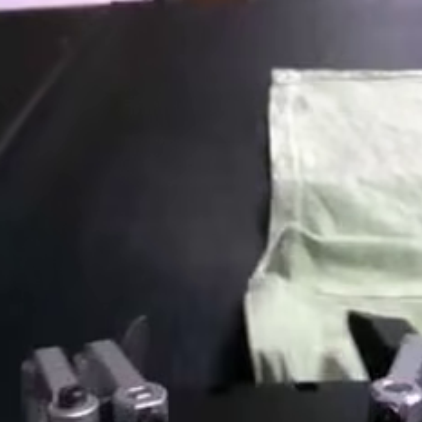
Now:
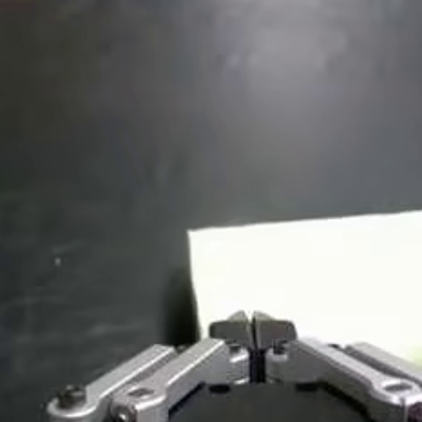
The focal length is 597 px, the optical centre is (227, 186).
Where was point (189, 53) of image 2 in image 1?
[294, 46]
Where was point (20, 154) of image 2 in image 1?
[147, 112]
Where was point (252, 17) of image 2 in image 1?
[354, 20]
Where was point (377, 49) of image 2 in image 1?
out of view
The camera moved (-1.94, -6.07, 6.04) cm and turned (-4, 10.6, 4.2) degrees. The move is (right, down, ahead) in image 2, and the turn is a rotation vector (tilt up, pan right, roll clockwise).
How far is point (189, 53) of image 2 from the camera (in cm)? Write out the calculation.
Match in image 1: (294, 46)
Lens distortion: small
With the camera's turn undone = (294, 46) rotated by (4, -10.6, -4.2) degrees = (171, 1)
Parallax in y = 1 - 53 = -52 px
Pixels from centre = 1 - 186 = -185 px
Depth = (focal length · move down - pixels from centre · move ahead) / parallax = (597 · (-6.07) - (-185) · 6.04) / (-52) = (-3623.79 - (-1117.4)) / (-52) = -2506.39 / (-52) = 48.2 cm
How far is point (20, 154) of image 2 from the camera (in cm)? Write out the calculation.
Match in image 1: (147, 112)
Lens distortion: small
With the camera's turn undone = (147, 112) rotated by (4, -10.6, -4.2) degrees = (22, 76)
Parallax in y = 76 - 154 = -78 px
Pixels from centre = 76 - 186 = -110 px
Depth = (focal length · move down - pixels from centre · move ahead) / parallax = (597 · (-6.07) - (-110) · 6.04) / (-78) = (-3623.79 - (-664.4)) / (-78) = -2959.39 / (-78) = 37.9 cm
